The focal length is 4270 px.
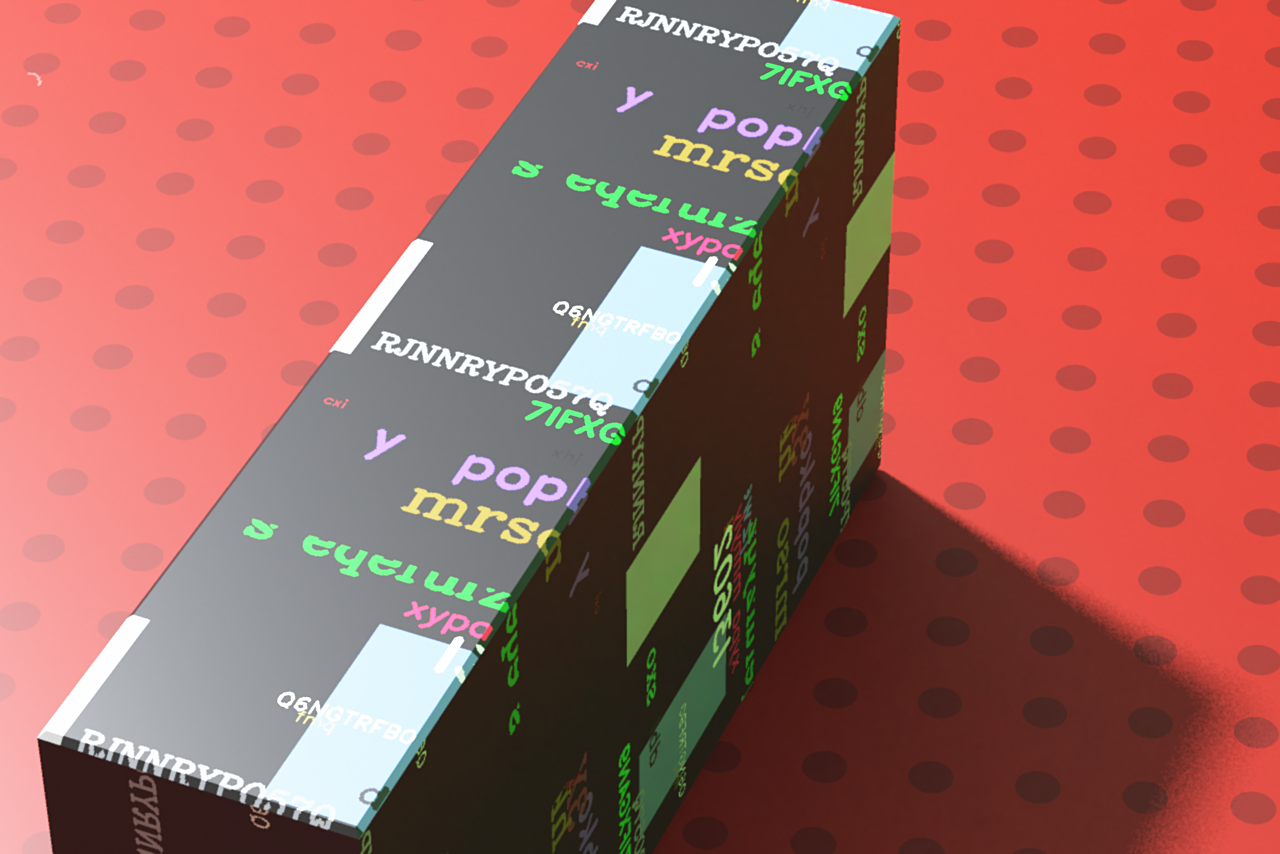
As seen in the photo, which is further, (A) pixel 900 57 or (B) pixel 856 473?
(A) pixel 900 57

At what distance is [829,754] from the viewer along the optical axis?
593 millimetres

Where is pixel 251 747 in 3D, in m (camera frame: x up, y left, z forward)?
(-0.036, 0.043, 0.478)

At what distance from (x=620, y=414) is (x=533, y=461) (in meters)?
0.01

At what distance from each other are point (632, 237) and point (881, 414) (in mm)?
94

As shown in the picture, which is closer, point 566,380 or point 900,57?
point 566,380

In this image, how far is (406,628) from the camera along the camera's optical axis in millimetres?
492

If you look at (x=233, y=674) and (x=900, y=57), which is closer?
(x=233, y=674)

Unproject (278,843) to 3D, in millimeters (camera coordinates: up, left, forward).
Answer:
(-46, 40, 474)

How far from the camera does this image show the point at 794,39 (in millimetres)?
581

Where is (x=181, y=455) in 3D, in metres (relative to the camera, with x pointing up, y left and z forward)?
(-0.004, 0.069, 0.642)

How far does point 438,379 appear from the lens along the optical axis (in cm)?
52.6

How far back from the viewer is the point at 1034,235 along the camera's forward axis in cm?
68.2

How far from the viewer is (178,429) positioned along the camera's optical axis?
646 mm

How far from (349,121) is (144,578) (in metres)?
0.11

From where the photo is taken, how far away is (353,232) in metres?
0.68

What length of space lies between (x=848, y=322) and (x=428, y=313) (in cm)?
8.6

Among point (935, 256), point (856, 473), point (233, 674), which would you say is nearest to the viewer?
point (233, 674)

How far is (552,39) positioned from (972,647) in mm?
162

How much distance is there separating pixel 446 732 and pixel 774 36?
0.14m

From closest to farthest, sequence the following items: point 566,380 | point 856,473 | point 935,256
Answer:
point 566,380 < point 856,473 < point 935,256

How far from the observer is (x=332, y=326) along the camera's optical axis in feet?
2.18

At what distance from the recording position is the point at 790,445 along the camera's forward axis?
590 millimetres
